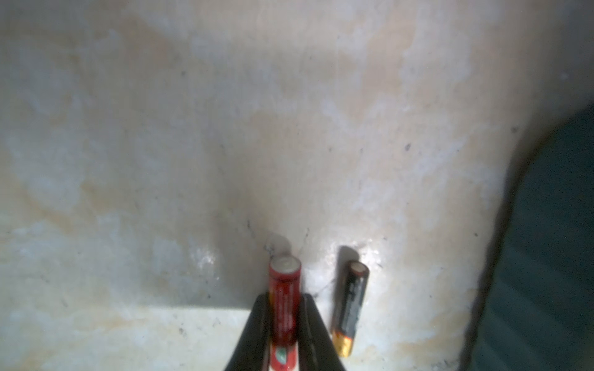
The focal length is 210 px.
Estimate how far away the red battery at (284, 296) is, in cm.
8.3
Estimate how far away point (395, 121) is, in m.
0.079
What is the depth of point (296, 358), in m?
0.092
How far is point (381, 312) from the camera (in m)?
0.103
